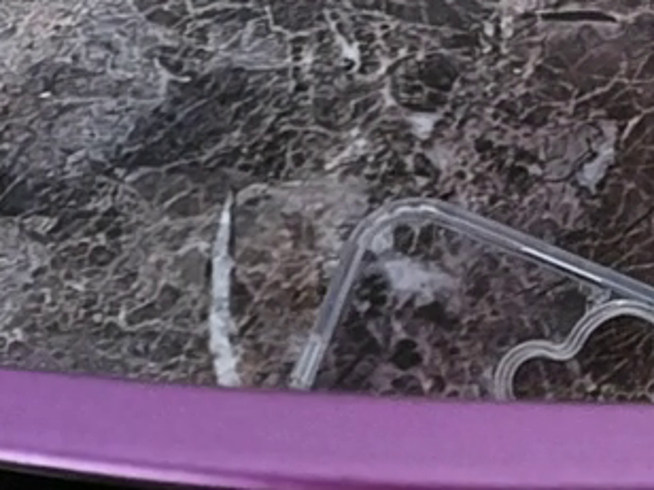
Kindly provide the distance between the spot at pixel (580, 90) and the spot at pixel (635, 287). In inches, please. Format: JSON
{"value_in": 1.7}
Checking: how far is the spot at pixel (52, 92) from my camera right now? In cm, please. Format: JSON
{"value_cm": 14.5}
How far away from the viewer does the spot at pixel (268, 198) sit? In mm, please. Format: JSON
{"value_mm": 143}
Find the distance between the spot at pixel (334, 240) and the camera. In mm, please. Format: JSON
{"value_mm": 142}
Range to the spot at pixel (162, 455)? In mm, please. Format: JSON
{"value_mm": 42}
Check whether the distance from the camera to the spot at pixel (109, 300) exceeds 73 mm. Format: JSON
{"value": true}
